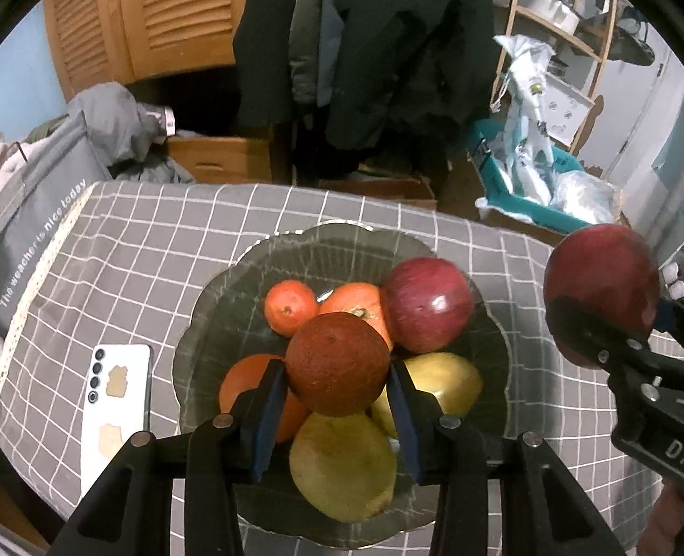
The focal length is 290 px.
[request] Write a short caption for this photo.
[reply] Robot grippers handling fruit over a bowl
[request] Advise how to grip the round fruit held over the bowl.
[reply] Gently, to avoid bruising it
[request] Of pixel (522, 359) and pixel (317, 208), which is a longer way from the camera? Tell me briefly.
[reply] Pixel (317, 208), I'd say.
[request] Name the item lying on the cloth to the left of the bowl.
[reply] A white phone
[request] Tell me which of the grey checked cloth at pixel (159, 238) and the white phone at pixel (115, 406) sits nearer to the lens. Answer in a sentence.
[reply] It looks like the white phone is nearer.
